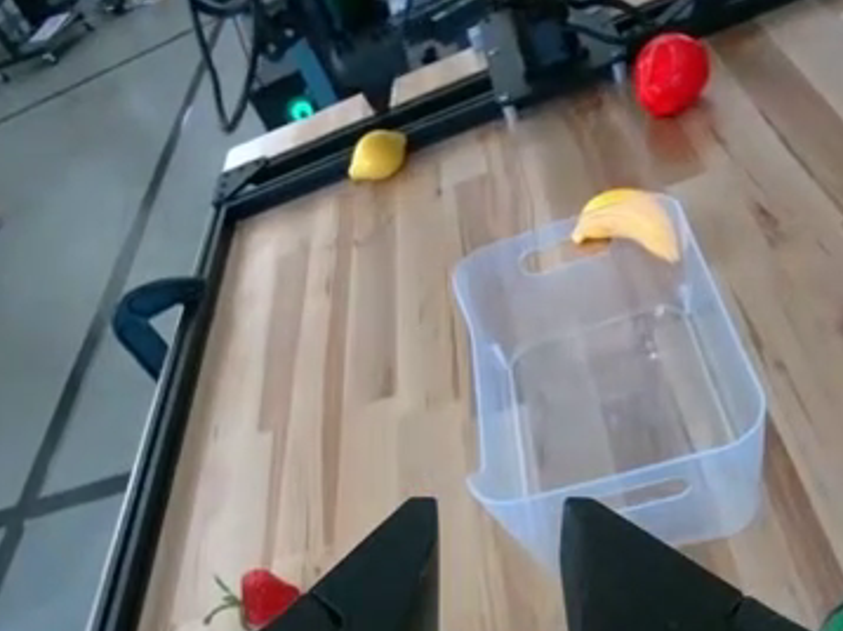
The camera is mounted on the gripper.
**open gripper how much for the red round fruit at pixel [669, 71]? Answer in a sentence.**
Side to side, the width of the red round fruit at pixel [669, 71] is about 58 mm.

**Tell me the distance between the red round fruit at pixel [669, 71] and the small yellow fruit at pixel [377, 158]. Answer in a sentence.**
The actual distance between the red round fruit at pixel [669, 71] and the small yellow fruit at pixel [377, 158] is close to 284 mm.

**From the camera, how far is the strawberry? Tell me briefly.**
The strawberry sits 460 mm from the camera.

